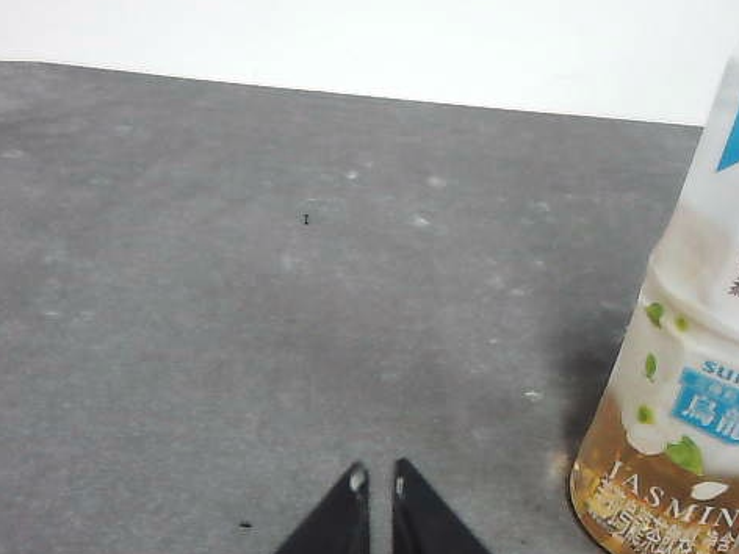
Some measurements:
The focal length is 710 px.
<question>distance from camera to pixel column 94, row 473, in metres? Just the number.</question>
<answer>0.269</answer>
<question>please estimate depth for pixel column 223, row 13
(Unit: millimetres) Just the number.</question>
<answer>668</answer>
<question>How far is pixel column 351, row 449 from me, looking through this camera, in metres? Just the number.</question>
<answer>0.291</answer>
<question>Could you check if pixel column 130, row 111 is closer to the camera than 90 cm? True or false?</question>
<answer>true</answer>
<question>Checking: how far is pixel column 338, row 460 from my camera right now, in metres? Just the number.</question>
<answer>0.286</answer>
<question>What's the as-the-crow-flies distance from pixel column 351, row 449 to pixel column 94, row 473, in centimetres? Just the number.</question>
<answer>9.9</answer>
